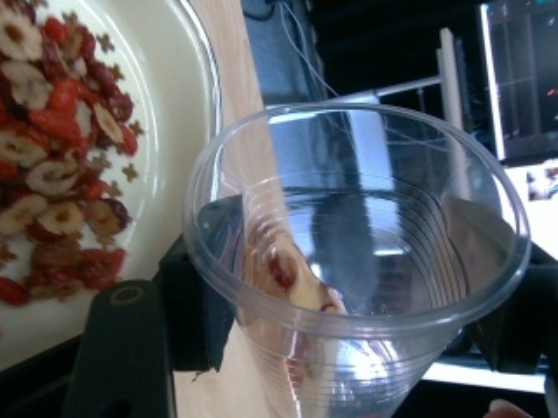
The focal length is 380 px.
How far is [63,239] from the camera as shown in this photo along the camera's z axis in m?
0.12

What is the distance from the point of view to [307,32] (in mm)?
1970

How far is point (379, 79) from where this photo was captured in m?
1.91

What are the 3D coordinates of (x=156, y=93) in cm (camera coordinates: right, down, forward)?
(-5.1, -4.8, 16.0)

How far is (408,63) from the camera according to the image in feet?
5.97

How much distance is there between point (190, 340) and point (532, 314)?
6.6 centimetres

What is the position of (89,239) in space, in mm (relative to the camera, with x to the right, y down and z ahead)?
(-63, 10, 131)

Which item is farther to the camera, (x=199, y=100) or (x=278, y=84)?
(x=278, y=84)

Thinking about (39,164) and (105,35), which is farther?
(105,35)

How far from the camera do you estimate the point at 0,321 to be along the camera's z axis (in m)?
0.11

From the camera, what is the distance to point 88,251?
0.13 meters

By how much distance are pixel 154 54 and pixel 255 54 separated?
150.2 cm

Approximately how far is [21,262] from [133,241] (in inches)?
1.51

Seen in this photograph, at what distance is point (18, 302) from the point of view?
0.11 m

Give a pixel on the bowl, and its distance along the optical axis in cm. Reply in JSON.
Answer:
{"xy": [170, 105], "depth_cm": 16.1}

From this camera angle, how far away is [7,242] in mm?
115

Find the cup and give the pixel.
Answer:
[353,262]

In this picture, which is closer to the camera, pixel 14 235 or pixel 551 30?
pixel 14 235

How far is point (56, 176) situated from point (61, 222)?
20 mm
